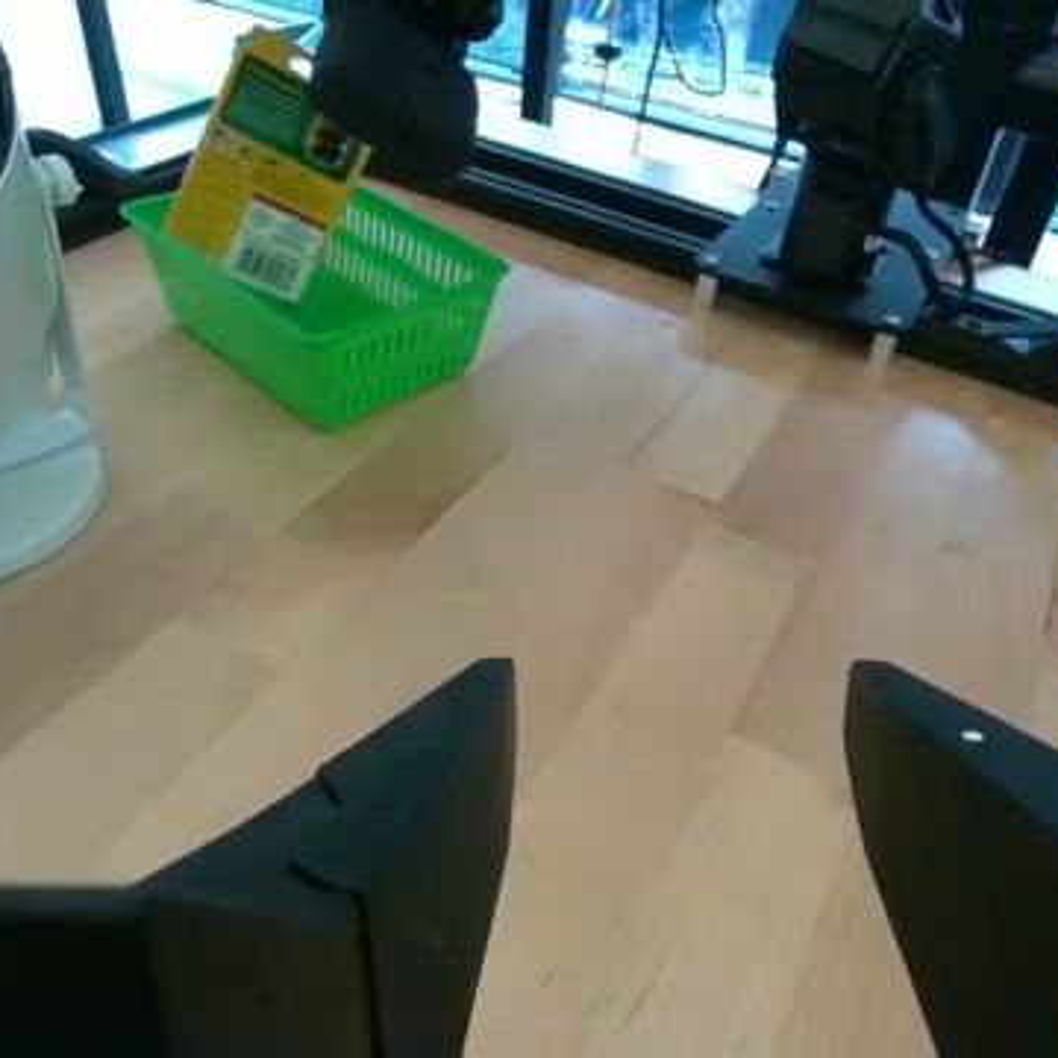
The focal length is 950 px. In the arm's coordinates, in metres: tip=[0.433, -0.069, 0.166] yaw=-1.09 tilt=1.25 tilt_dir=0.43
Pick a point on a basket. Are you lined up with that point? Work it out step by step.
Basket: at (351, 351)
Spot straight below the gripper: below the image
Error right in the image ~ -0.093 m
Error up in the image ~ 0.283 m
Image right, in the arm's axes = (cos(yaw), sin(yaw)) = (cos(-1.09), sin(-1.09)) = (0.462, -0.887)
Image up, in the arm's axes = (-sin(yaw), cos(yaw)) = (0.887, 0.462)
Move = error right * image right + error up * image up = -0.093 * (0.462, -0.887) + 0.283 * (0.887, 0.462) = (0.208, 0.213) m
Target = tip + move = (0.433, -0.069) + (0.208, 0.213) = (0.641, 0.144) m
Length of the move = sqrt(0.208**2 + 0.213**2) = 0.298 m
Lined up (within 0.02 m)? 0.298 >= 0.02, so no
